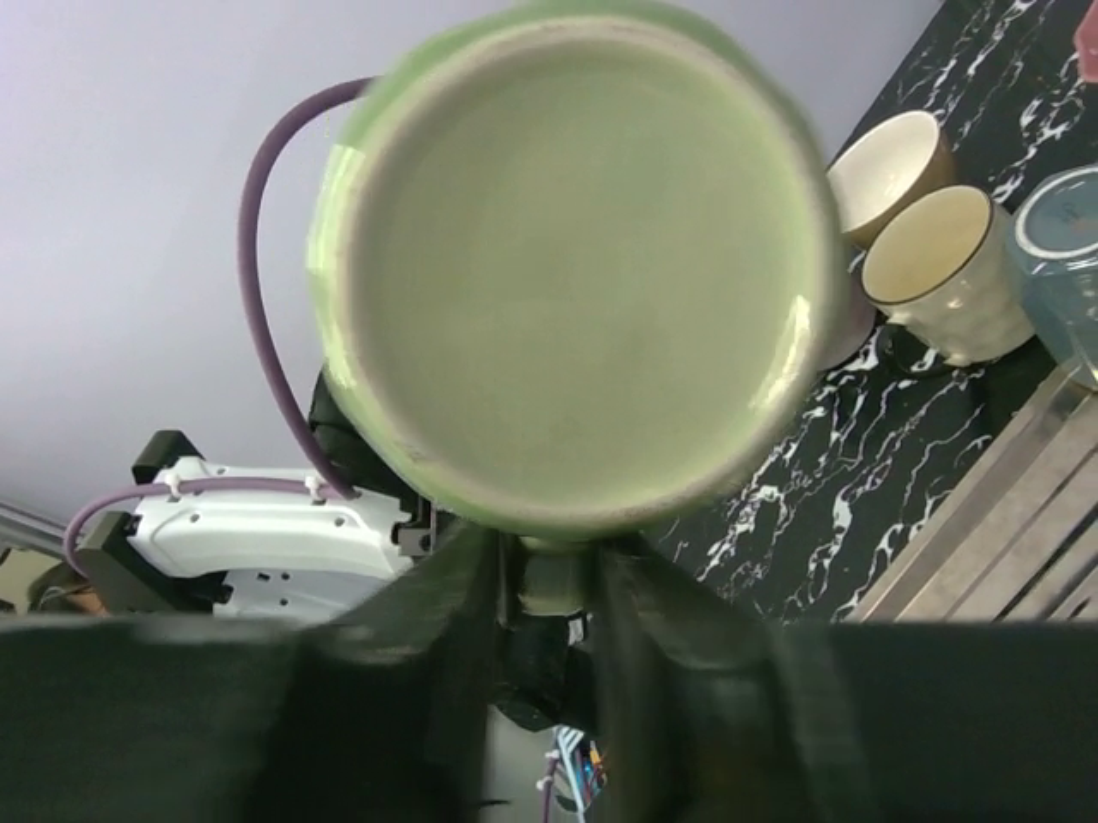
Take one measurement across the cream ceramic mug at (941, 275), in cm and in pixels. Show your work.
True span ~ 11.3 cm
Edge pixels: (925, 197), (961, 365)
Span in pixels = sqrt((961 - 925)**2 + (365 - 197)**2) = 172 px
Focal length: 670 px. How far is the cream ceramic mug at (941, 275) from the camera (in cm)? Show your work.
Depth = focal length * true span / span in pixels = 670 * 11.3 / 172 = 44.0 cm
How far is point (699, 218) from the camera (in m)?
0.092
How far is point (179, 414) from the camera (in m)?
0.722
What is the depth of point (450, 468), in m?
0.097
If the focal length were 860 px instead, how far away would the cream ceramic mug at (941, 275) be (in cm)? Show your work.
Depth = focal length * true span / span in pixels = 860 * 11.3 / 172 = 56.5 cm
